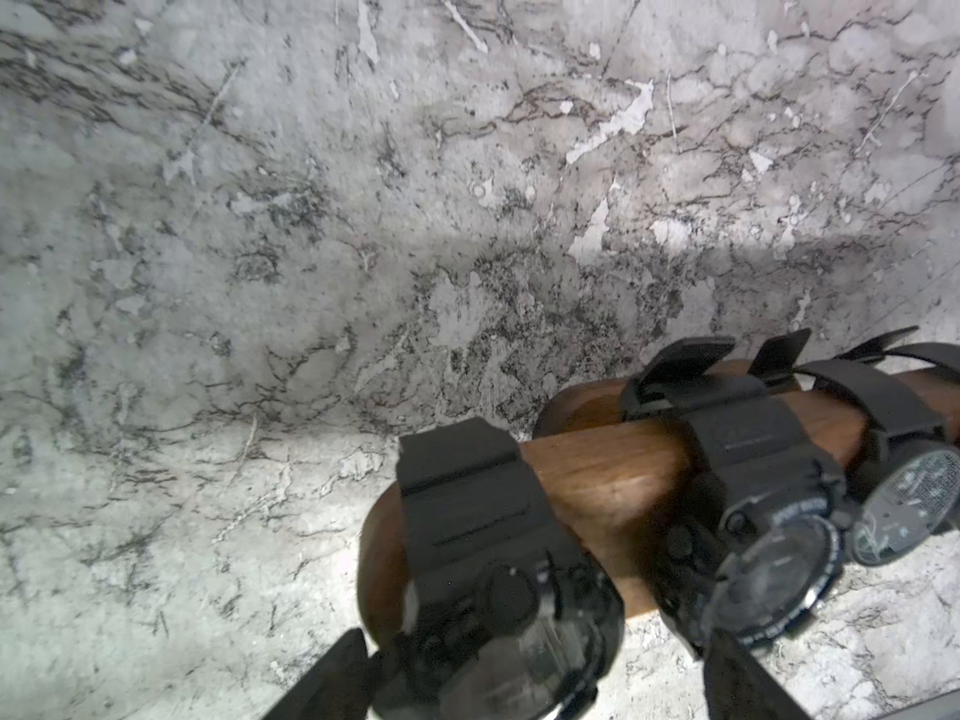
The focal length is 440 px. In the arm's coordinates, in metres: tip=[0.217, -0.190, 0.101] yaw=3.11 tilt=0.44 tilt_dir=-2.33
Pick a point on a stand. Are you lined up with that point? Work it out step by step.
Stand: at (607, 469)
Spot straight below the gripper: (527, 650)
Offset right in the image ~ 0.024 m
Offset up in the image ~ 0.033 m
Image right, in the arm's axes = (cos(yaw), sin(yaw)) = (cos(3.11), sin(3.11)) = (-1.000, 0.032)
Image up, in the arm's axes = (-sin(yaw), cos(yaw)) = (-0.032, -1.000)
Move = offset right * image right + offset up * image up = 0.024 * (-1.000, 0.032) + 0.033 * (-0.032, -1.000) = (-0.025, -0.032) m
Target = tip + move = (0.217, -0.190) + (-0.025, -0.032) = (0.192, -0.222) m
Distance to move = sqrt((-0.025)**2 + (-0.032)**2) = 0.041 m
Lined up (within 0.02 m)? 0.041 >= 0.02, so no
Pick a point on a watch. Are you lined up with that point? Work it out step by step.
Watch: at (499, 633)
Spot straight below the gripper: (527, 650)
Offset right in the image ~ -0.010 m
Offset up in the image ~ 0.016 m
Image right, in the arm's axes = (cos(yaw), sin(yaw)) = (cos(3.11), sin(3.11)) = (-1.000, 0.032)
Image up, in the arm's axes = (-sin(yaw), cos(yaw)) = (-0.032, -1.000)
Move = offset right * image right + offset up * image up = -0.010 * (-1.000, 0.032) + 0.016 * (-0.032, -1.000) = (0.009, -0.016) m
Target = tip + move = (0.217, -0.190) + (0.009, -0.016) = (0.226, -0.206) m
Distance to move = sqrt(0.009**2 + (-0.016)**2) = 0.018 m
Lined up (within 0.02 m)? 0.018 < 0.02, so yes
